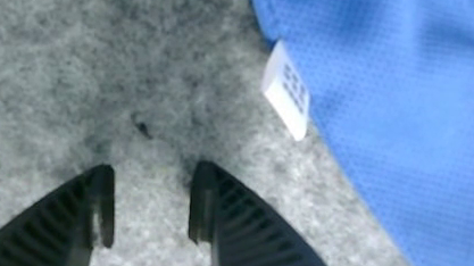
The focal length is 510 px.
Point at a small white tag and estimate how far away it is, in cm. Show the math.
Pixel: (287, 89)
Opposite edges: (268, 58), (305, 131)
Size in pixels = sqrt((305 - 268)**2 + (131 - 58)**2) = 82 px
Real size ~ 1.8 cm
Depth = focal length * real size / size in pixels = 510 * 1.8 / 82 = 11.2 cm
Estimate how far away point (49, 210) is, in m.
0.103
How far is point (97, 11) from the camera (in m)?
0.119
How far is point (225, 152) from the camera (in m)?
0.123
